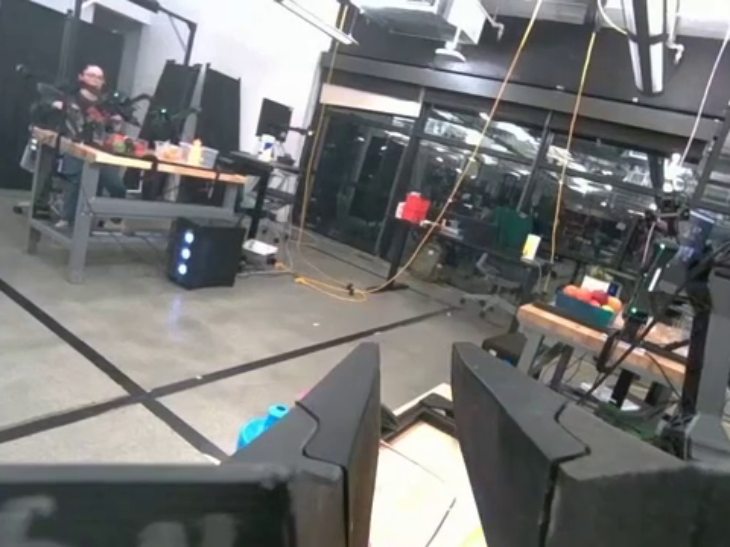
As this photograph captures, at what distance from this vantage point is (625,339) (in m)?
1.871

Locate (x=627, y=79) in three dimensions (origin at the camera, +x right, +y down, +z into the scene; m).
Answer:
(2.268, -1.675, 4.194)

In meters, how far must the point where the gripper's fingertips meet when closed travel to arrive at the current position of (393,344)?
3.709

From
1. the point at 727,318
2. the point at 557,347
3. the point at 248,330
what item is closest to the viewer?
the point at 727,318

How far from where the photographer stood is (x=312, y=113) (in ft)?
18.176

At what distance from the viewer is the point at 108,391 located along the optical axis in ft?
7.164

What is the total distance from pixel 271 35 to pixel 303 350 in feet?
11.396

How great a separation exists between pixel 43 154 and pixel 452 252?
3.718 m

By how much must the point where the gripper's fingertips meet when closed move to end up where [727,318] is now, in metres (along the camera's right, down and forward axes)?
(0.486, 0.041, 0.549)

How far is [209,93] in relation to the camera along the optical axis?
3.972 metres

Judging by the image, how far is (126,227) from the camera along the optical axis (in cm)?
406.1

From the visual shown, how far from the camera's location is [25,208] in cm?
429.2

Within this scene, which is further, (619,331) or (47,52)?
(47,52)

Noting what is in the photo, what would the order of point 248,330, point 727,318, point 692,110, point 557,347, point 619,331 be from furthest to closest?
point 692,110, point 248,330, point 557,347, point 619,331, point 727,318

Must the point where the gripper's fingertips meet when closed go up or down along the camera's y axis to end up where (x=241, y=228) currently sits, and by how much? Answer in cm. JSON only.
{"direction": "up", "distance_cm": 37.2}

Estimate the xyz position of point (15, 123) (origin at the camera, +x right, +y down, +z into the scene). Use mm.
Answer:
(-3085, -1324, 4398)

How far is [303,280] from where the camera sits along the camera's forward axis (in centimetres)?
479.1

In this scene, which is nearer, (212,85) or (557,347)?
(557,347)

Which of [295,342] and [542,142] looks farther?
[542,142]

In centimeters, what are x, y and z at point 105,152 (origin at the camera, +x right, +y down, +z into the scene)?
(-165.4, -77.1, 317.2)

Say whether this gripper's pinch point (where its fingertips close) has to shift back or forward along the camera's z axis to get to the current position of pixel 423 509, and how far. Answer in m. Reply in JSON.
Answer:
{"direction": "forward", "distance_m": 0.446}

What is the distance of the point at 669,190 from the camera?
4.172 meters

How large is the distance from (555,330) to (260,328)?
6.648 ft

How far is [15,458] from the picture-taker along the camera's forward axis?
165.9 cm

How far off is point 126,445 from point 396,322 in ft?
8.930

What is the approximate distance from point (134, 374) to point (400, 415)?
196.5 centimetres

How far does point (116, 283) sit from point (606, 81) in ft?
14.119
